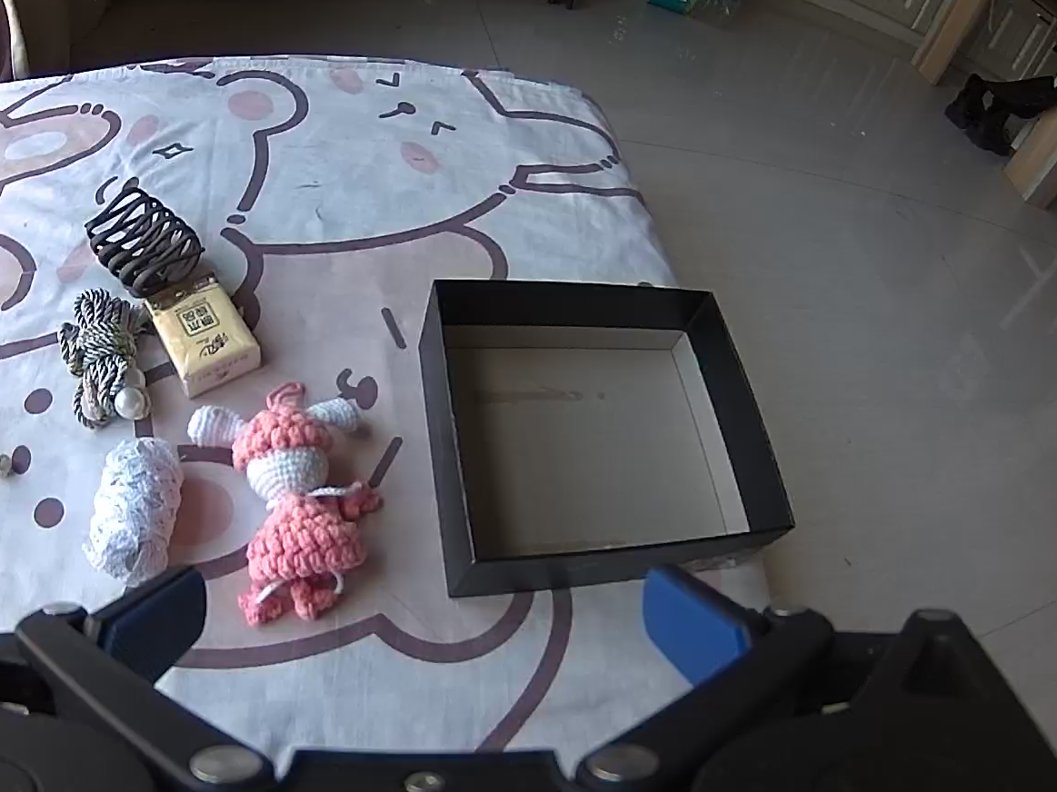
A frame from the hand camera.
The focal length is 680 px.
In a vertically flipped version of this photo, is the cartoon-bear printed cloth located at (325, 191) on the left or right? Left.
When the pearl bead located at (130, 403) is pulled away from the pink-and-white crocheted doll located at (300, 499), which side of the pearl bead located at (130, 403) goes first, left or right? Left.
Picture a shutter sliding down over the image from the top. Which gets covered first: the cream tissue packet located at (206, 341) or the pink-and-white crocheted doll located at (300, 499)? The cream tissue packet.
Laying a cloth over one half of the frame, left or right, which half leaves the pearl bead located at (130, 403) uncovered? Right.
